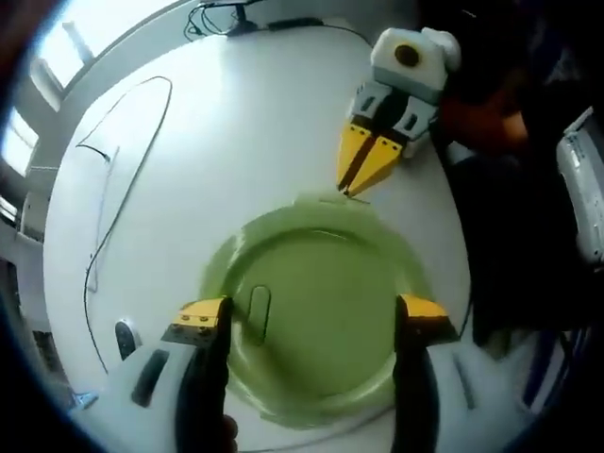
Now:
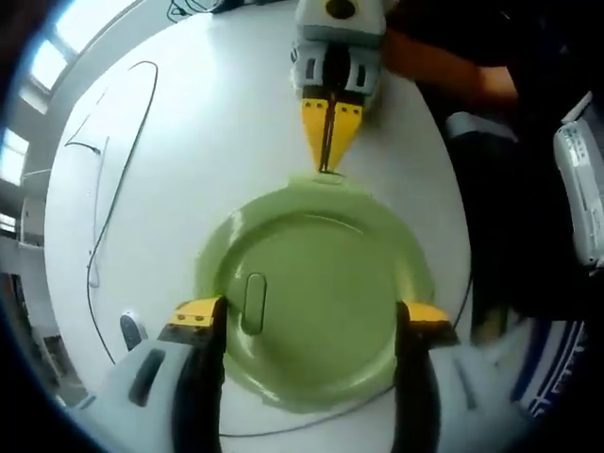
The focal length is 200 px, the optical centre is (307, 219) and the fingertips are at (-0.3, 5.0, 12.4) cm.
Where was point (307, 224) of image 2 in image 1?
[314, 239]
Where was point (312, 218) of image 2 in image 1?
[320, 234]
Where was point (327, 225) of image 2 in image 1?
[333, 241]
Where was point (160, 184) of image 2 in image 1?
[169, 197]
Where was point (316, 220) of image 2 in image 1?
[323, 236]
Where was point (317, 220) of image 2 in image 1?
[324, 236]
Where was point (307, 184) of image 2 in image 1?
[313, 202]
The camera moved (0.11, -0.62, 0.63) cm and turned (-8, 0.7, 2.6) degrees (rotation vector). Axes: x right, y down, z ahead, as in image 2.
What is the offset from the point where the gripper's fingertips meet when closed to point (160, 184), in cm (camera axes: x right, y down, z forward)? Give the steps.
Same point in image 1: (169, 197)
Lens distortion: too large to triangulate
Estimated depth ≈ 20.7 cm
Right of the camera ≈ -19.2 cm
Down from the camera ≈ -4.6 cm
Offset = (right, down, depth) - fingertips = (-19.2, -4.6, 20.7) - (-0.3, 5.0, 12.4) = (-18.9, -9.6, 8.3) cm
Between the fingers? no
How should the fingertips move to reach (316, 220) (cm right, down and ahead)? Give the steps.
Same point in image 1: (323, 236)
Lens distortion: too large to triangulate
Estimated depth ≈ 13.1 cm
Right of the camera = (x - centre x) · depth / focal length = (316 - 307) · 13.1 / 200 = 0.6 cm
Down from the camera = (y - centre y) · depth / focal length = (220 - 219) · 13.1 / 200 = 0.1 cm
Offset = (right, down, depth) - fingertips = (0.6, 0.1, 13.1) - (-0.3, 5.0, 12.4) = (0.9, -4.9, 0.7) cm
Between the fingers? no
